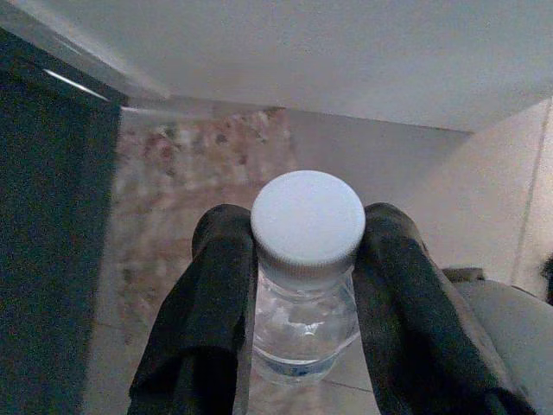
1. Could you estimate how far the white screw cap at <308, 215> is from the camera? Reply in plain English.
84 mm.
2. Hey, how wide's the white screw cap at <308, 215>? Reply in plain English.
The white screw cap at <308, 215>: about 26 mm.
